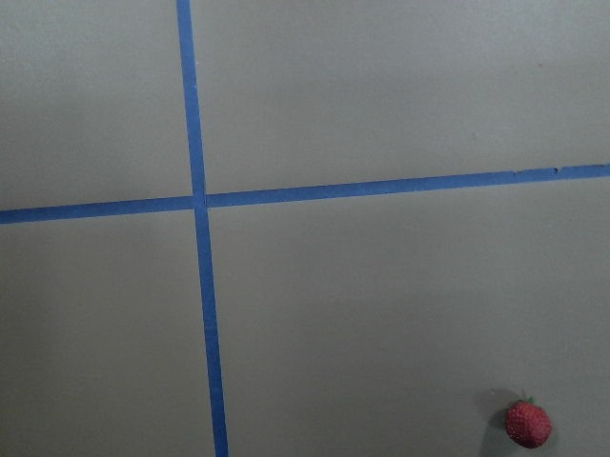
- What's the length of the vector from the point at (x=558, y=387) to the point at (x=335, y=275)?
a: 18.8 centimetres
b: 13.1 centimetres
- a: 18.8 centimetres
- How far away from the viewer does the point at (x=289, y=113) sit?
a: 32.4 centimetres
b: 68.0 centimetres
- a: 32.4 centimetres
- What's the distance from my viewpoint to the point at (x=177, y=48)?
a: 62.1 centimetres
b: 32.2 centimetres
- b: 32.2 centimetres
- How far is the point at (x=558, y=387) from me, looking through this camera?
a: 47.6 centimetres
b: 97.3 centimetres
c: 68.0 centimetres
d: 33.3 centimetres
- d: 33.3 centimetres
- What distance is the point at (x=458, y=27) from the camera at?
a: 9.0 centimetres
b: 32.5 centimetres
c: 4.7 centimetres
d: 17.1 centimetres
- b: 32.5 centimetres
- 20 centimetres — is the point at (x=335, y=275) closer than that to the camera?
a: Yes
b: No
- b: No
